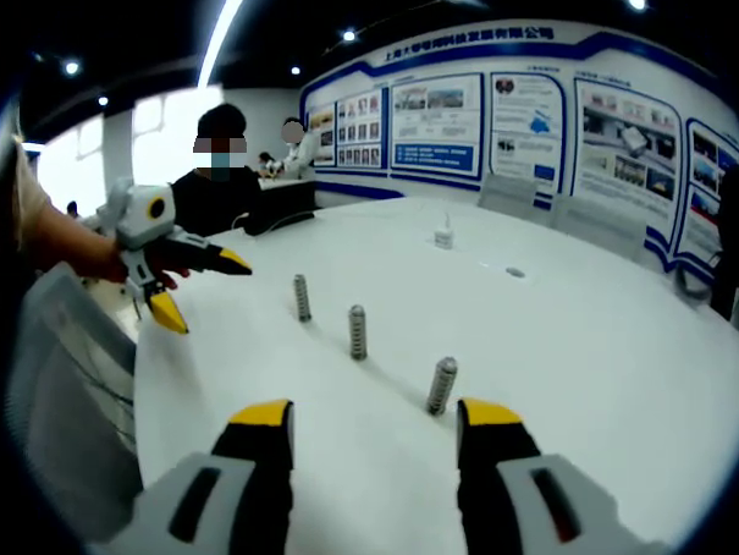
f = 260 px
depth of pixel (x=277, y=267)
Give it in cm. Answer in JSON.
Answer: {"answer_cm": 45.2}
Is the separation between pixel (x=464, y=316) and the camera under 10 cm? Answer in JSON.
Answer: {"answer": false}
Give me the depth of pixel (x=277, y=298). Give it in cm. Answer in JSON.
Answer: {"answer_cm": 35.1}
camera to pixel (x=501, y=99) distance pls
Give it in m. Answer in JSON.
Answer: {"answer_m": 1.599}
